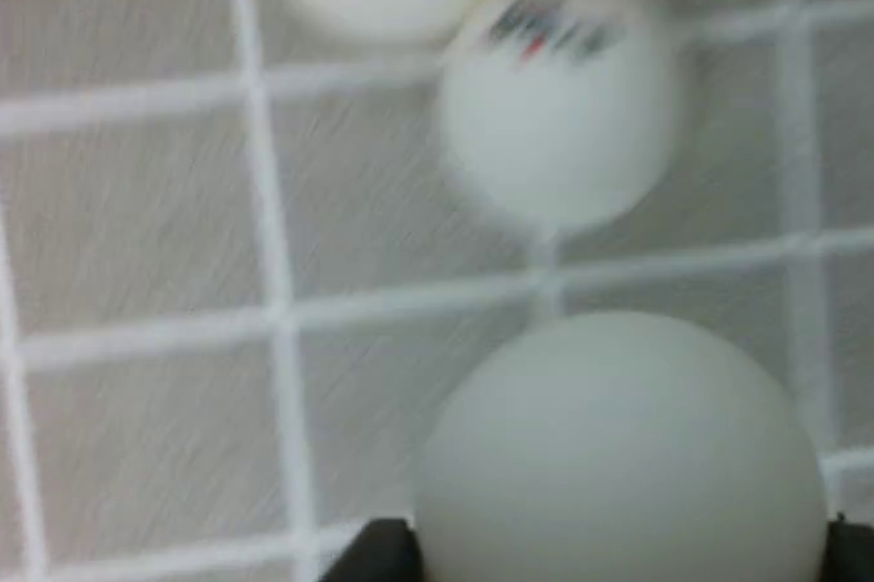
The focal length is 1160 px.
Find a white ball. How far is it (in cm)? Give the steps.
Location: (620, 483)
Edges: (425, 559), (822, 483)
Size in pixels = √((822 − 425)² + (559 − 483)²) = 404 px
True size ≈ 3.8 cm
Depth = focal length × true size / size in pixels = 1160 × 3.8 / 404 = 10.9 cm
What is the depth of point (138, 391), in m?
0.212
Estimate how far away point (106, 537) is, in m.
0.214
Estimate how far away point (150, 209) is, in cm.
21.0
